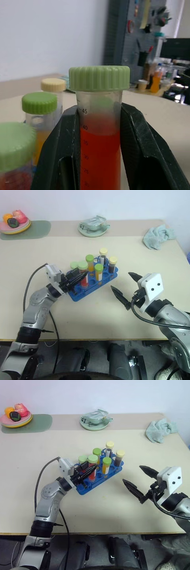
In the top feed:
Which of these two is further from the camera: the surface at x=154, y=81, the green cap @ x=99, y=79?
Probably the surface at x=154, y=81.
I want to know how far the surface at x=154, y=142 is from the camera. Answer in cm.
It's about 6.3 centimeters away.
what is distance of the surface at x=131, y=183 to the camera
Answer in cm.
Depth: 6.6 centimeters.
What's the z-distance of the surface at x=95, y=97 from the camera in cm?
The depth is 8.0 centimeters.
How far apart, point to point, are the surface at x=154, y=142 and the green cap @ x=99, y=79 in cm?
About 3.5 centimeters.
